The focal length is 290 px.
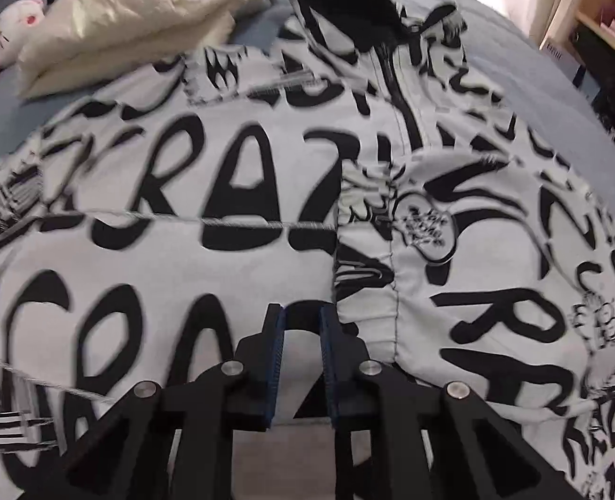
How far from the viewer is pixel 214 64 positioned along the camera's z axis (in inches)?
8.92

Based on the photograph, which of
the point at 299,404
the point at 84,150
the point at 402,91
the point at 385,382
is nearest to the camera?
the point at 385,382

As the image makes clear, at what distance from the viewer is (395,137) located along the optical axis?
0.744 feet

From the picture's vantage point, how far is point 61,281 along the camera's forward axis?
120 mm

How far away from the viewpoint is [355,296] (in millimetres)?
149

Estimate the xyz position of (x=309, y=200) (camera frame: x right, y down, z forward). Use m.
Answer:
(0.001, -0.031, 0.179)

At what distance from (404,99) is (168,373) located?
300 millimetres

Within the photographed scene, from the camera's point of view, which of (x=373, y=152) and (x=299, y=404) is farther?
(x=373, y=152)

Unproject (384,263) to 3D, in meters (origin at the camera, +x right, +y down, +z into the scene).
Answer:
(0.043, 0.008, 0.159)

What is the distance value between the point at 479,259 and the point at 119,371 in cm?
21.6

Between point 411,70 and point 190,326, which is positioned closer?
point 190,326

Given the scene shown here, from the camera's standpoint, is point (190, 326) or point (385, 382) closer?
point (385, 382)

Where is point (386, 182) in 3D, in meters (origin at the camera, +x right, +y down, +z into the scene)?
(0.051, -0.043, 0.179)

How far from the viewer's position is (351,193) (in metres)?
0.175

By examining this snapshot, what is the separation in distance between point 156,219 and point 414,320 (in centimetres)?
15.4

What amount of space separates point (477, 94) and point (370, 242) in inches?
11.44

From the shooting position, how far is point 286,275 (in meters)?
0.153

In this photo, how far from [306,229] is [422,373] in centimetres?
10.2

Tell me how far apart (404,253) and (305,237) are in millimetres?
58

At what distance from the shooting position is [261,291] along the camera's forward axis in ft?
0.479

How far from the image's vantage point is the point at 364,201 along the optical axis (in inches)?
6.81

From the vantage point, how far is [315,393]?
0.409 feet

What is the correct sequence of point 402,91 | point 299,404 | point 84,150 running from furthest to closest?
point 402,91 → point 84,150 → point 299,404
